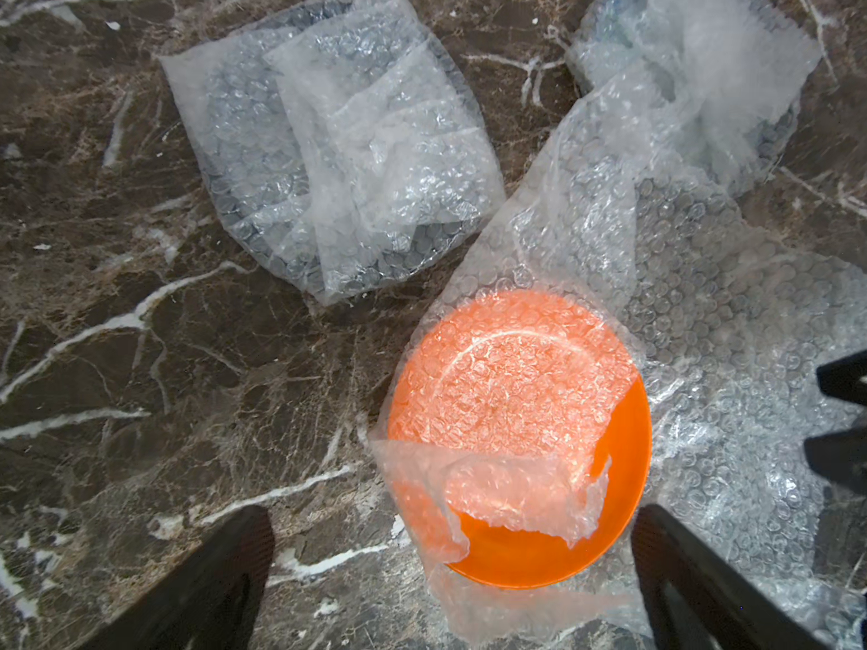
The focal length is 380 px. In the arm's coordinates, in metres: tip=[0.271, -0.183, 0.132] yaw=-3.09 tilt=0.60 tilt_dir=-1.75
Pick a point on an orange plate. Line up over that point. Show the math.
Orange plate: at (517, 560)
Spot straight below the gripper: (420, 442)
Offset right in the image ≈ 0.054 m
Offset up in the image ≈ -0.063 m
Image right, in the arm's axes = (cos(yaw), sin(yaw)) = (cos(-3.09), sin(-3.09)) = (-0.999, -0.052)
Image up, in the arm's axes = (-sin(yaw), cos(yaw)) = (0.052, -0.999)
Move = offset right * image right + offset up * image up = 0.054 * (-0.999, -0.052) + (-0.063) * (0.052, -0.999) = (-0.057, 0.060) m
Target = tip + move = (0.271, -0.183) + (-0.057, 0.060) = (0.214, -0.123) m
Length of the move = sqrt((-0.057)^2 + 0.060^2) = 0.083 m
Lined up before the move (within 0.02 m)? 0.083 >= 0.02, so no
